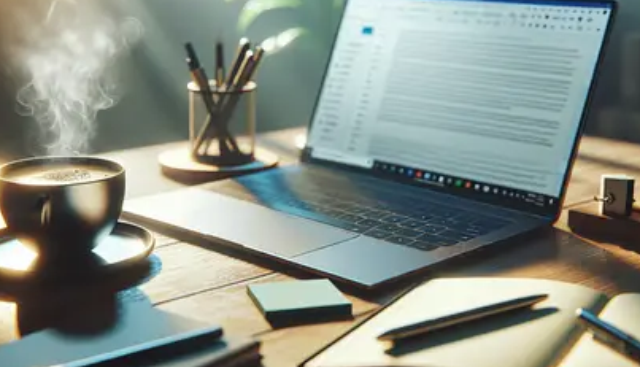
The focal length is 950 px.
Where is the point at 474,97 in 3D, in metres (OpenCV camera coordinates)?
(0.19, -0.11, 1.20)

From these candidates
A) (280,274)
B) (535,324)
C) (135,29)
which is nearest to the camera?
(535,324)

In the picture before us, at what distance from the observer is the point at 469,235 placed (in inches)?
39.6

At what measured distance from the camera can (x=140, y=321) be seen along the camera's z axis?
2.38ft

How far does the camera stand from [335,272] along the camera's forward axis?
0.88 meters

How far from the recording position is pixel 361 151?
1.29 meters

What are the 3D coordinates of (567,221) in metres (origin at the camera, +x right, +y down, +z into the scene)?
(0.28, 0.04, 1.09)

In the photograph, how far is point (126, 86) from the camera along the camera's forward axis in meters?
4.03

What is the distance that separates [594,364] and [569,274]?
0.92 feet

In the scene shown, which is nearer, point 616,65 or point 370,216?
point 370,216

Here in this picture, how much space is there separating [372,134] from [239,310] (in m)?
0.53

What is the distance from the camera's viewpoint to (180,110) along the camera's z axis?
418 cm

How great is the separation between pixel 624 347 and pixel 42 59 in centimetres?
365

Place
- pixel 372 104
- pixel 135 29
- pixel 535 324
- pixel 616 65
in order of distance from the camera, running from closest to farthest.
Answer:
pixel 535 324
pixel 372 104
pixel 616 65
pixel 135 29

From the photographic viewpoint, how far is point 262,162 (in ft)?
4.45

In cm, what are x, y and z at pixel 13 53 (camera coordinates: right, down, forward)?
(-119, -51, 369)

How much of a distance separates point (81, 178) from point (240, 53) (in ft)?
1.84

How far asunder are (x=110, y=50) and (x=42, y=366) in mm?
3648

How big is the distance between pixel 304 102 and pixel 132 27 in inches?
35.0

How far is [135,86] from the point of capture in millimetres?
4052

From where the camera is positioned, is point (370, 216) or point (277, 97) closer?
point (370, 216)

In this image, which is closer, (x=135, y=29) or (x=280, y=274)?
(x=280, y=274)

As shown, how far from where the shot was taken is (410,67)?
4.17ft
